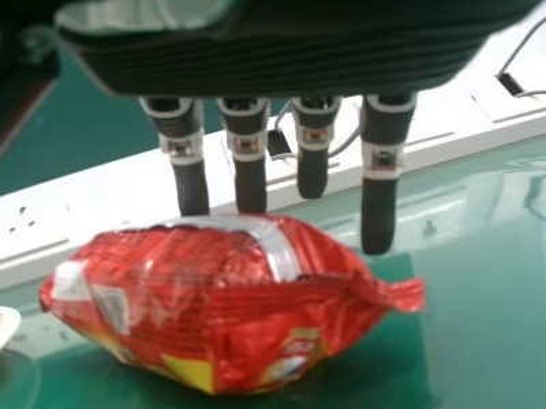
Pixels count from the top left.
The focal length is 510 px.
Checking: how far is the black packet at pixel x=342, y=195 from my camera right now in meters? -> no black packet visible
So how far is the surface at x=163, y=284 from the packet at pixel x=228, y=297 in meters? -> 0.027
